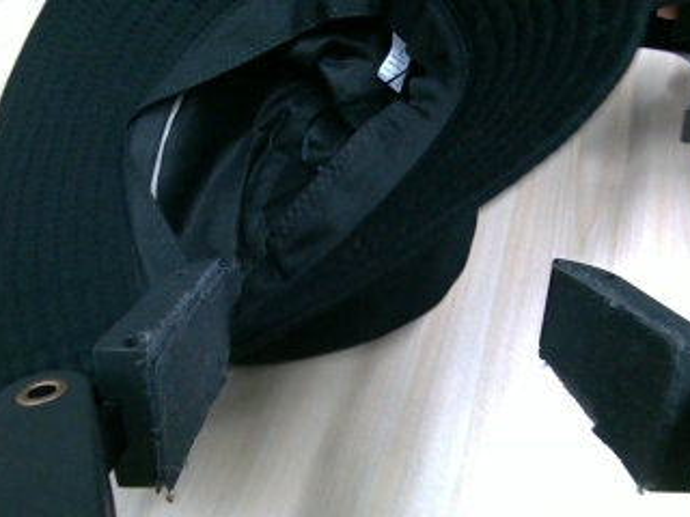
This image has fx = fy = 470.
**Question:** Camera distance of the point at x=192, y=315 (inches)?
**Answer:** I'd estimate 3.1in.

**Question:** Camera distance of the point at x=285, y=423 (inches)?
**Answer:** I'd estimate 8.1in.

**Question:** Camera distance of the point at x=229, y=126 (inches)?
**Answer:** I'd estimate 10.6in.

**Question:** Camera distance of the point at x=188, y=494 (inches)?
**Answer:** I'd estimate 7.6in.

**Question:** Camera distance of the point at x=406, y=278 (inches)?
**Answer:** I'd estimate 8.3in.

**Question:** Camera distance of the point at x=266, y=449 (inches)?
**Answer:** I'd estimate 7.9in.

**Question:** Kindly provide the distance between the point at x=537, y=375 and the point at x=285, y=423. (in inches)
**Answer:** Estimated: 4.6in.

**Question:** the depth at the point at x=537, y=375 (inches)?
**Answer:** Roughly 8.5in.

